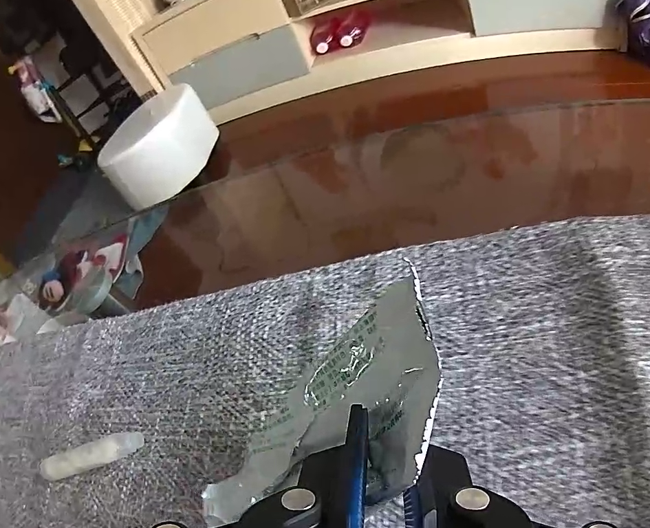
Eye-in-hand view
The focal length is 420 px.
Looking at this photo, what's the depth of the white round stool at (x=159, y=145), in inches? 40.2
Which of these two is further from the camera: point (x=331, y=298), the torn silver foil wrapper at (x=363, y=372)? point (x=331, y=298)
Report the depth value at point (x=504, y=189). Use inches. 8.5
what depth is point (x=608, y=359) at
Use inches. 5.1
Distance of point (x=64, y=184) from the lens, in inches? 75.0
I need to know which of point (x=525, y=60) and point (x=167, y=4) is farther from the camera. point (x=167, y=4)
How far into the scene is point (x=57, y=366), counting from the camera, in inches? 10.5
